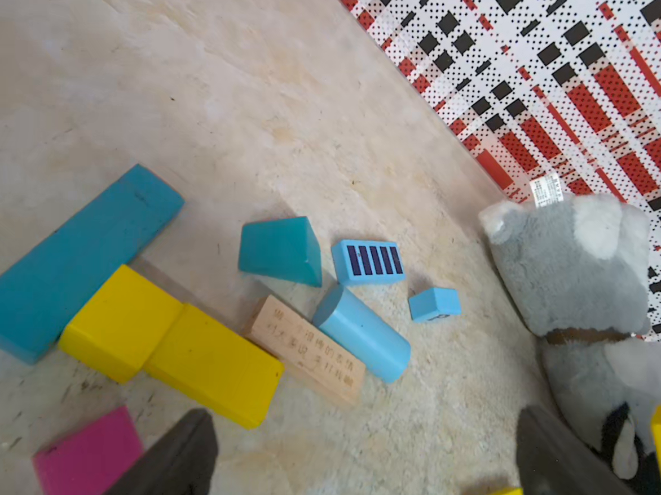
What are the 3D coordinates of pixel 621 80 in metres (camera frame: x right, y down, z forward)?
(0.351, -0.189, 0.414)

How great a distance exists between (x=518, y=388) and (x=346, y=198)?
9.16 inches

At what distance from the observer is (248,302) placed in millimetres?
226

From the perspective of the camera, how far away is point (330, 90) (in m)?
0.356

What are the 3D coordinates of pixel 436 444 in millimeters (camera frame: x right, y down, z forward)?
(75, 127, 270)

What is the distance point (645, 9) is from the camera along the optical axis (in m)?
0.361

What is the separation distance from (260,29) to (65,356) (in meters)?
0.276

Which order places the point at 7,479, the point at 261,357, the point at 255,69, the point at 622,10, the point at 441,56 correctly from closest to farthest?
the point at 7,479 → the point at 261,357 → the point at 255,69 → the point at 622,10 → the point at 441,56

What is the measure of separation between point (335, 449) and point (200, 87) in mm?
234

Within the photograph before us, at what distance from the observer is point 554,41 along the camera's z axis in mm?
417

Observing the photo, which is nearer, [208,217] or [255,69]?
[208,217]

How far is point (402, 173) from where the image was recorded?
375 mm

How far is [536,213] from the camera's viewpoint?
349 millimetres

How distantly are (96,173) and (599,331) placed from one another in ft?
1.335

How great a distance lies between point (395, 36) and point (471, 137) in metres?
0.175

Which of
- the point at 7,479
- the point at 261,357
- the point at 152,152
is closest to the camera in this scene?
the point at 7,479

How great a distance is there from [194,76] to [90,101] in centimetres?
7.2

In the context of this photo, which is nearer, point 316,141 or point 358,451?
point 358,451

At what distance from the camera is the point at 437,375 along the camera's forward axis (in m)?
0.296

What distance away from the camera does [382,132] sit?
1.251 feet

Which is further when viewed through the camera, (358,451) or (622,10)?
(622,10)

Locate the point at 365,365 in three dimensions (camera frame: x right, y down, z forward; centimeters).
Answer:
(2.3, 6.8, 24.2)

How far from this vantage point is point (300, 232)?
0.233 meters
